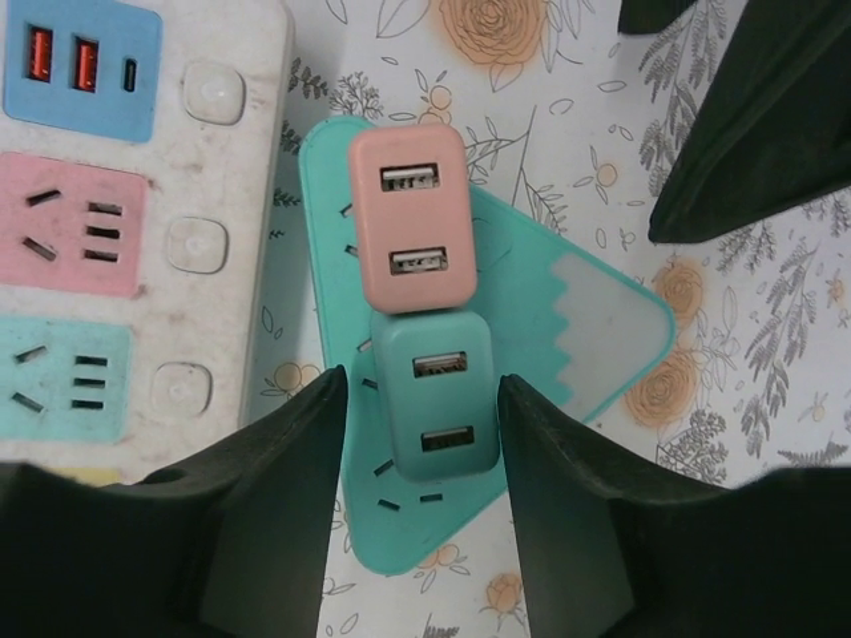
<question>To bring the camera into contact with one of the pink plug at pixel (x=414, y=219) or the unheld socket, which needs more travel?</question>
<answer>The unheld socket.</answer>
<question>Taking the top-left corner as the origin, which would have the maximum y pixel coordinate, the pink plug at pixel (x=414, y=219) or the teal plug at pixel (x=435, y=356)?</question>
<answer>The teal plug.</answer>
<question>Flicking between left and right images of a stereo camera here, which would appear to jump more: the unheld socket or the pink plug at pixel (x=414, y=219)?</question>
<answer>The pink plug.</answer>
